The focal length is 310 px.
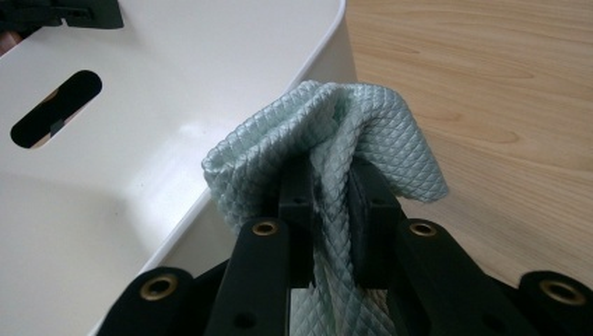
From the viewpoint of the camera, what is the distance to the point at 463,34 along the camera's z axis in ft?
0.959

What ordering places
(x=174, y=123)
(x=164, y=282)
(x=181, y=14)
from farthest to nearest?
(x=174, y=123), (x=181, y=14), (x=164, y=282)

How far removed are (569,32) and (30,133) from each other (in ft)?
1.500

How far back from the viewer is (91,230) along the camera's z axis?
0.276 meters

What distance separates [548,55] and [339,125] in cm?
25.0

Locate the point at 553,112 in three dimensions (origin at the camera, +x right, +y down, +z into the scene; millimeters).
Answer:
(185, -39, 217)

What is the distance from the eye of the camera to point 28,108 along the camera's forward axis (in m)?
0.246

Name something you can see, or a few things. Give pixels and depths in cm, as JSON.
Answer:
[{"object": "cloth", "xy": [378, 126], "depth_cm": 10.4}]

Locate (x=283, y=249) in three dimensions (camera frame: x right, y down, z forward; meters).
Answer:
(-0.003, 0.017, 0.064)

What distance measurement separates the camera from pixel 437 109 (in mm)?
251

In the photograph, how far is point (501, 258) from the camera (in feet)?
0.578

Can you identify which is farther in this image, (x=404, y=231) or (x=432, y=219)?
(x=432, y=219)

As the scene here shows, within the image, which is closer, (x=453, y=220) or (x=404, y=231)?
(x=404, y=231)

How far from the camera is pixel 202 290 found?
0.214ft

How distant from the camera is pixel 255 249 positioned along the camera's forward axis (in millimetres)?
64

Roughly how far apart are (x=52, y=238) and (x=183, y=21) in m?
0.208

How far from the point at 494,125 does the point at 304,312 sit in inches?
8.48

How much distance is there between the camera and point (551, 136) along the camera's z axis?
20.7 centimetres
